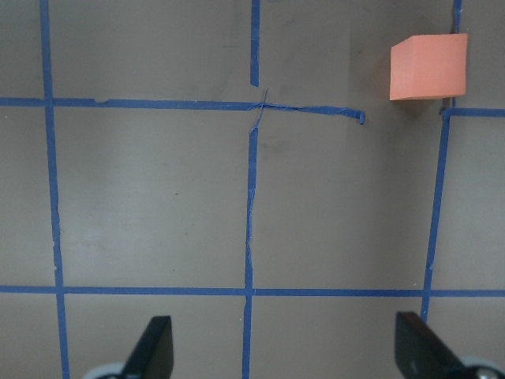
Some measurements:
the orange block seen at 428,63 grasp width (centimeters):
8
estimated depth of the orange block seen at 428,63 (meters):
0.38
